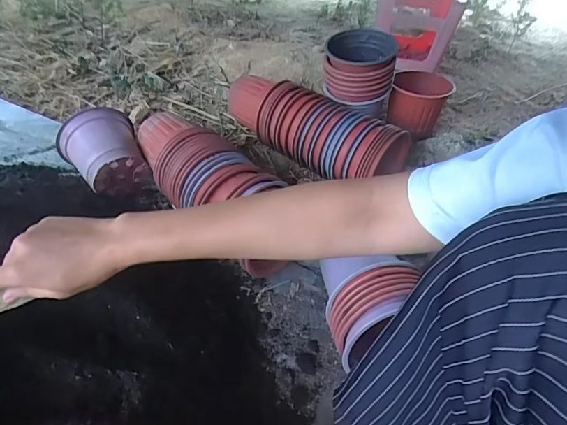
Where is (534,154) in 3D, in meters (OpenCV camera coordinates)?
(0.163, -0.038, 0.252)

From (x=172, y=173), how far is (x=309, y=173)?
35.9cm

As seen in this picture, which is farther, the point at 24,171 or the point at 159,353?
the point at 24,171

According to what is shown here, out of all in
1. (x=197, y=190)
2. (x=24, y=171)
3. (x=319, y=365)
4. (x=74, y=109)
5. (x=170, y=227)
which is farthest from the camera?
(x=74, y=109)

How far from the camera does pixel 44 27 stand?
1.78 meters

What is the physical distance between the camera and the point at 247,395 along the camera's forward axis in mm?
567

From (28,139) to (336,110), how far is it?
32.52 inches

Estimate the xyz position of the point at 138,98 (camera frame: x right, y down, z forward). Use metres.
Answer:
(-0.467, -0.368, 1.250)

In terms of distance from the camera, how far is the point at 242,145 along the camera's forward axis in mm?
1008

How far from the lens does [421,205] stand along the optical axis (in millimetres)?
302

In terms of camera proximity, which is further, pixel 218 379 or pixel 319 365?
pixel 319 365

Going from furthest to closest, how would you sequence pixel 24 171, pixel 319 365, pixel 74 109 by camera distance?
1. pixel 74 109
2. pixel 24 171
3. pixel 319 365

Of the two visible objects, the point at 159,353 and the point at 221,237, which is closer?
the point at 221,237

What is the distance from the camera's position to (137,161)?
866 millimetres

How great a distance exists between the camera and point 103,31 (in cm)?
173.0

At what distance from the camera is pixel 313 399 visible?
0.59m

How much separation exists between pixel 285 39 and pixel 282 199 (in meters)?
1.46

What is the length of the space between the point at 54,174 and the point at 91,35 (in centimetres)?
103.4

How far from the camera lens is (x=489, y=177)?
270mm

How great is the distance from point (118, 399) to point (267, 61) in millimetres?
1200

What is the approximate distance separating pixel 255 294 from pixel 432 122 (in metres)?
0.68

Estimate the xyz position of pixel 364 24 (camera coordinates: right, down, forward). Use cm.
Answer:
(36.0, -83.6, 173.1)

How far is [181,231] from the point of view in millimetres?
351
